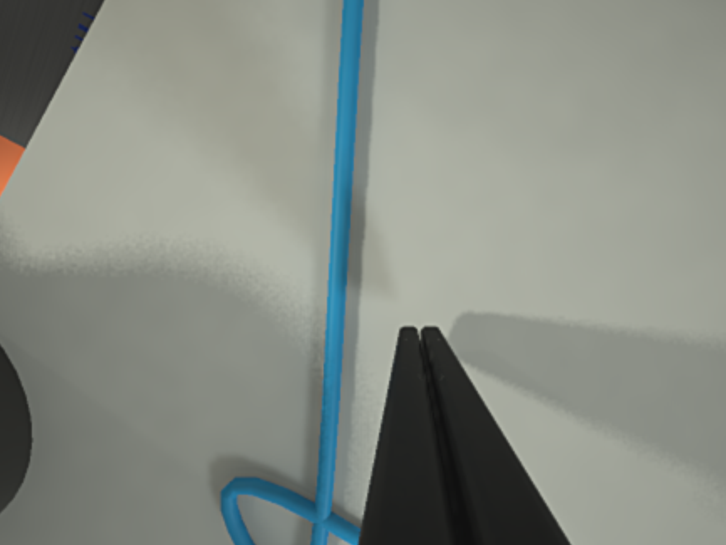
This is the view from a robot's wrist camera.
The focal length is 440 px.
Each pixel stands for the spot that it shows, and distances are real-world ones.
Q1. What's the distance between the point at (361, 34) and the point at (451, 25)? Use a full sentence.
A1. The actual distance between the point at (361, 34) and the point at (451, 25) is close to 22 mm.

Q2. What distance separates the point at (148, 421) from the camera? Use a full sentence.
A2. The image puts the point at (148, 421) at a depth of 133 mm.

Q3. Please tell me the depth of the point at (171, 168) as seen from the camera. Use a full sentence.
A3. Relative to the camera, the point at (171, 168) sits at a depth of 122 mm.

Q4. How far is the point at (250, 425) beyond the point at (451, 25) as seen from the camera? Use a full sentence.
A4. The depth gap between the point at (451, 25) and the farther point at (250, 425) is 20 mm.

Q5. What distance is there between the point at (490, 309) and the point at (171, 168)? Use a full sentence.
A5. A string stretched from the point at (490, 309) to the point at (171, 168) would measure 94 mm.

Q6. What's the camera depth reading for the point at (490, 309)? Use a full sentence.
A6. Measured from the camera, the point at (490, 309) is 116 mm away.

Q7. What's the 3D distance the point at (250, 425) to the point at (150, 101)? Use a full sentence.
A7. Taking depth into account, the point at (250, 425) and the point at (150, 101) are 93 mm apart.

